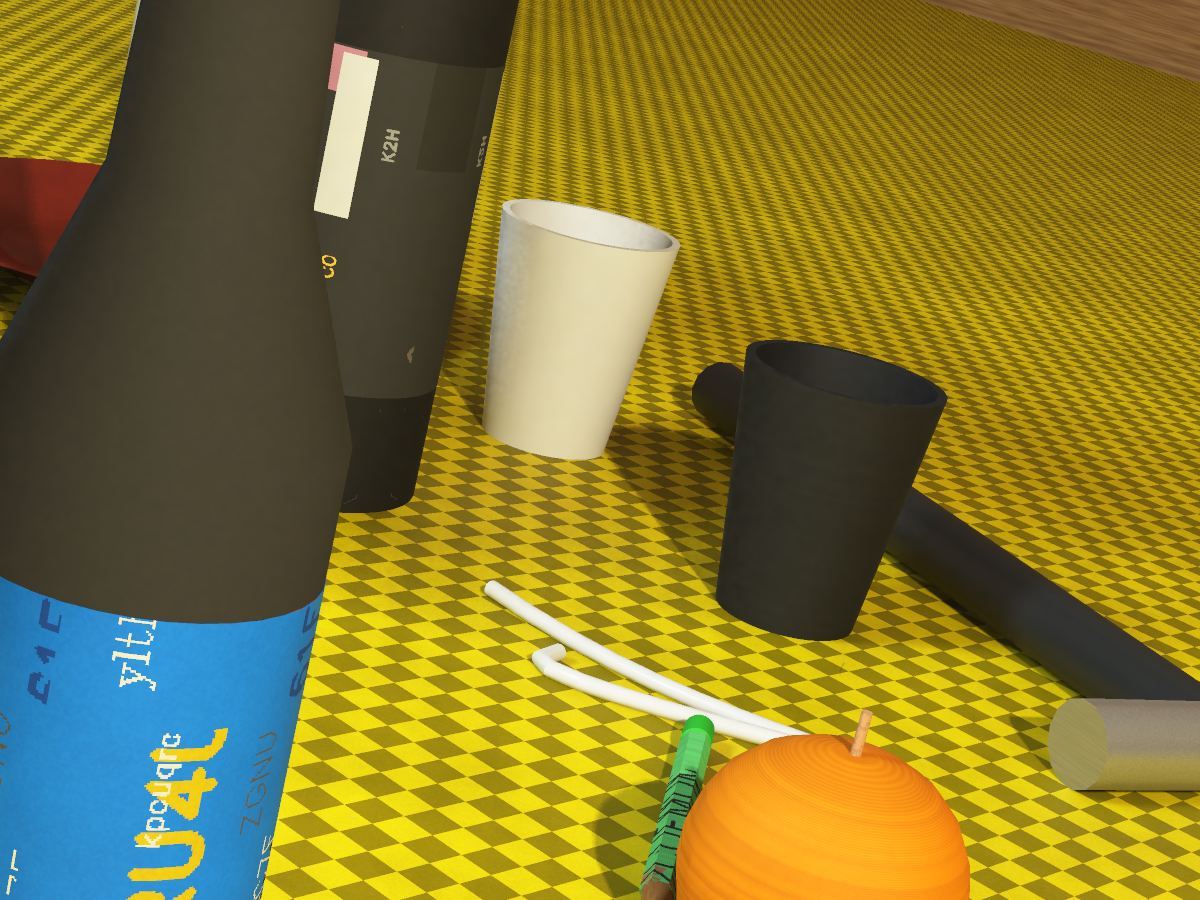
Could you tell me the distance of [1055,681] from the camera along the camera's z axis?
0.78 m

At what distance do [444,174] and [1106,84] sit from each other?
2.31 m

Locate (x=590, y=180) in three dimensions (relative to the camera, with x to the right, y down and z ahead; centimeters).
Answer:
(-0.6, -16.7, 147.1)

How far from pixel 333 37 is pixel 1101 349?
1015 millimetres

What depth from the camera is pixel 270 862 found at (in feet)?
1.77

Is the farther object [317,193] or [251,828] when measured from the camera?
[317,193]

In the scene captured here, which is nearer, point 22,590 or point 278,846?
point 22,590

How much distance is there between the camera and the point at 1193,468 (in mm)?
1103

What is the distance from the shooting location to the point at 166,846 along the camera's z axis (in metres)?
0.37

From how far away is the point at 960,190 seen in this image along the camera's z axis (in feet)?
5.86

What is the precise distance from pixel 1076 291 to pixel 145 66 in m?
1.19

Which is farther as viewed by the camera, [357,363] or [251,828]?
[357,363]

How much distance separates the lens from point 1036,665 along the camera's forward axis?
787 millimetres

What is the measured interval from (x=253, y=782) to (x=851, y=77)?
6.713 ft

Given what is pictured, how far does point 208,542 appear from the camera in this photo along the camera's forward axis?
1.170 ft

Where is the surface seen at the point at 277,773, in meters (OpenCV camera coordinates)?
(-0.053, 0.053, 0.388)

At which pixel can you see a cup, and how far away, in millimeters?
(568, 323), 868 millimeters

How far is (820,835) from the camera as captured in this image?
0.50m
